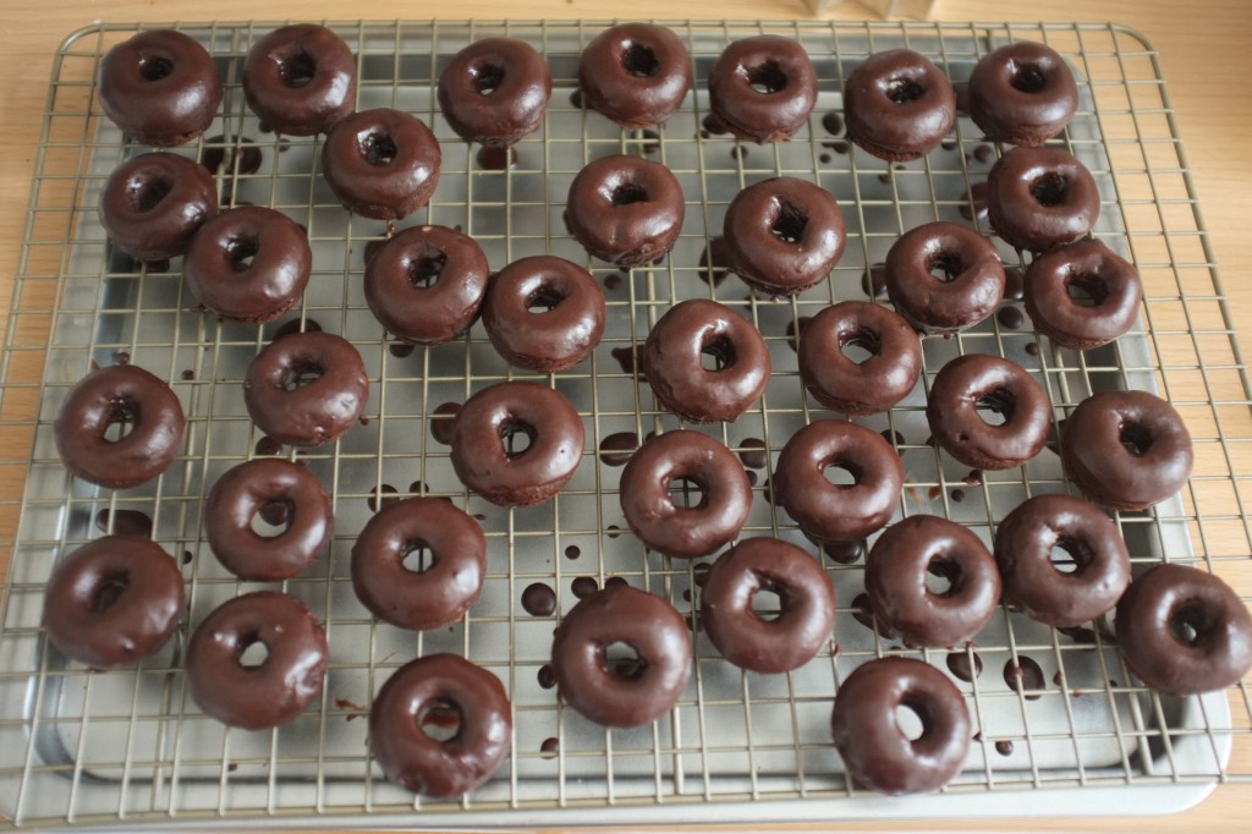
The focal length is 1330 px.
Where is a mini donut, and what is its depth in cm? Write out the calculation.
Position in the image: (432, 752)
Edge pixels: (374, 760), (504, 692)
Span in pixels = √((504 − 374)² + (760 − 692)²) = 147 px
Actual span ≈ 4.8 cm
Distance from the camera = focal length × actual span / span in pixels = 1330 × 4.8 / 147 = 43.4 cm
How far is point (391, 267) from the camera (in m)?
0.501
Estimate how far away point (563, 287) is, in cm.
50.5
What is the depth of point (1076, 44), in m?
0.588
